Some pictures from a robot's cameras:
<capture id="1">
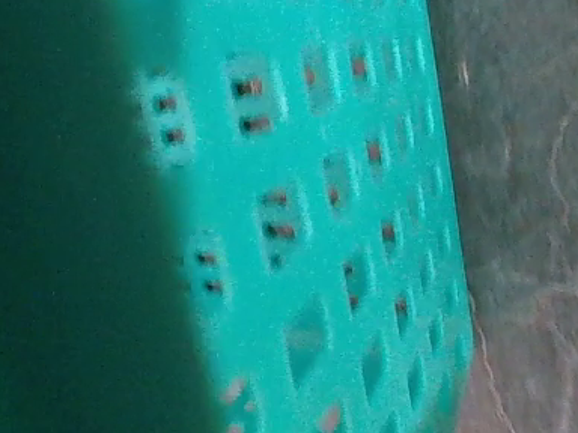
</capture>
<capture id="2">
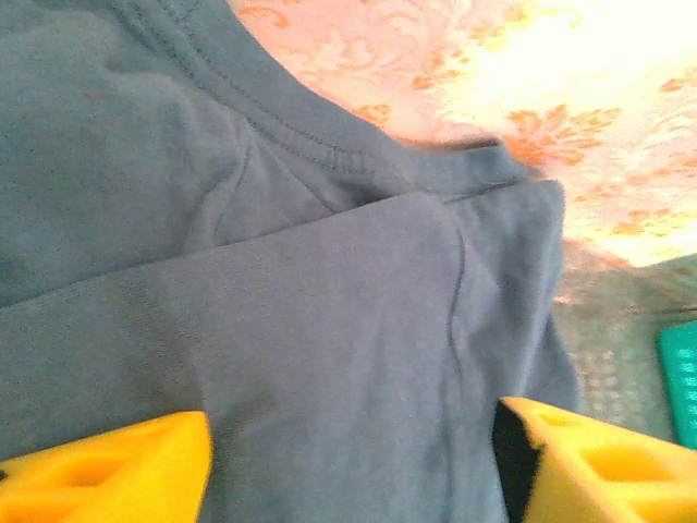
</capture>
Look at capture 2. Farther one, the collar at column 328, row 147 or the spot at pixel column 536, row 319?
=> The spot at pixel column 536, row 319, I'd say.
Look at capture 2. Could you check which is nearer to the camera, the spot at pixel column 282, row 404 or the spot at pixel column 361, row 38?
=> The nearer one is the spot at pixel column 282, row 404.
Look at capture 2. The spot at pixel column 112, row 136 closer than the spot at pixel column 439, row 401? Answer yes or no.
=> Yes
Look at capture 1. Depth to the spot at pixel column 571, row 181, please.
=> 0.103 meters, roughly.
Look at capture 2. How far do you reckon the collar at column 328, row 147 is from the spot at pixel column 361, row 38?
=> That's roughly 0.039 meters.
